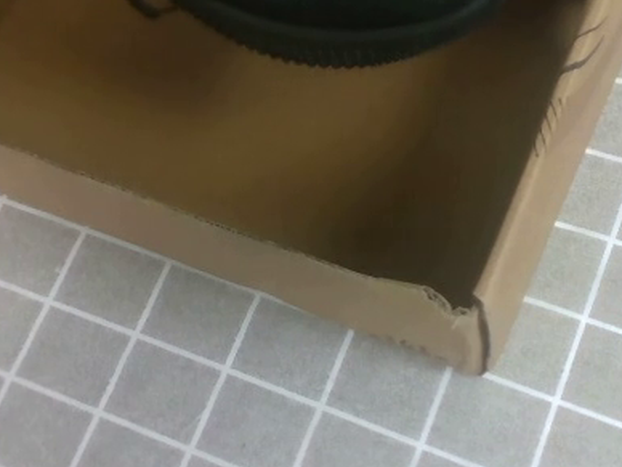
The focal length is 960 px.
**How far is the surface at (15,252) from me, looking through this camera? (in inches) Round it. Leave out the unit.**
19

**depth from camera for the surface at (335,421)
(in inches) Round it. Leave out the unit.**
17

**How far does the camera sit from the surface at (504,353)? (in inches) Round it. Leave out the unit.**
17

